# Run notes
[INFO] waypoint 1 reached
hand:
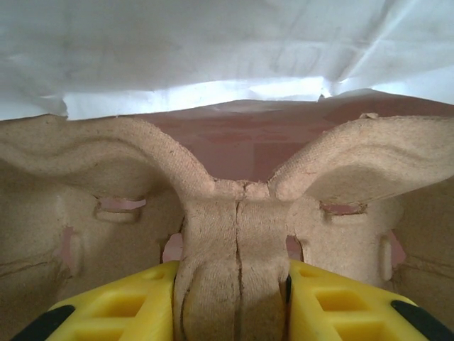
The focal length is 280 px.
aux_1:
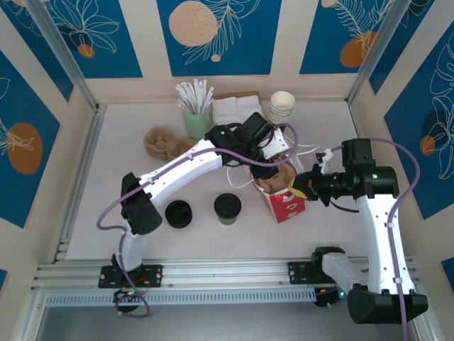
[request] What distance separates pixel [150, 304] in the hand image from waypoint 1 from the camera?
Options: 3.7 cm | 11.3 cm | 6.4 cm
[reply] 6.4 cm
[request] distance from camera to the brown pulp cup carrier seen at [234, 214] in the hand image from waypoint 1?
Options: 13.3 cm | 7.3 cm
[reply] 7.3 cm
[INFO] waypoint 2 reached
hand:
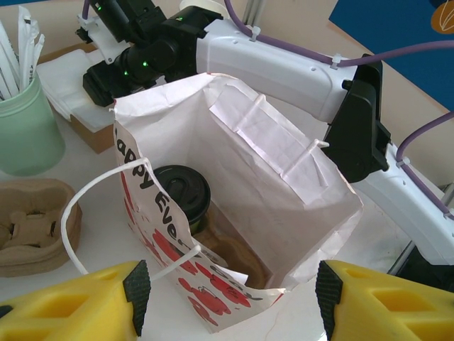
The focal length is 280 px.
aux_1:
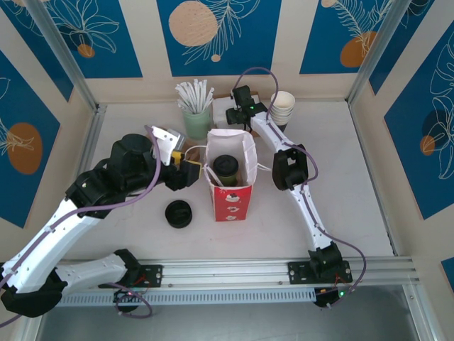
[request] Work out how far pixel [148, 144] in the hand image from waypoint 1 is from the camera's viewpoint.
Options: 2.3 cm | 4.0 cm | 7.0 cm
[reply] 7.0 cm
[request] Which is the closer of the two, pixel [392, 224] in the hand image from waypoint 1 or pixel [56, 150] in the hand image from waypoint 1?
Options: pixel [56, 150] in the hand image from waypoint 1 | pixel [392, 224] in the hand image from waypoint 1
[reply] pixel [56, 150] in the hand image from waypoint 1
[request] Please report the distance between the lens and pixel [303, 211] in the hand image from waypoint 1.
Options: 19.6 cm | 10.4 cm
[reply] 10.4 cm
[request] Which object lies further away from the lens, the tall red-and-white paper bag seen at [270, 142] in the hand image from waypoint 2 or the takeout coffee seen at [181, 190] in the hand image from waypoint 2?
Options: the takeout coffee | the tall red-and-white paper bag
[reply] the takeout coffee
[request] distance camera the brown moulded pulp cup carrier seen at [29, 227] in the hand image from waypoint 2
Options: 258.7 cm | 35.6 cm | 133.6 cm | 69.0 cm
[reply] 35.6 cm
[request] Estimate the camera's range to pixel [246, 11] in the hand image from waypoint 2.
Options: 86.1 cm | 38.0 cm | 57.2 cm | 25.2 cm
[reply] 86.1 cm
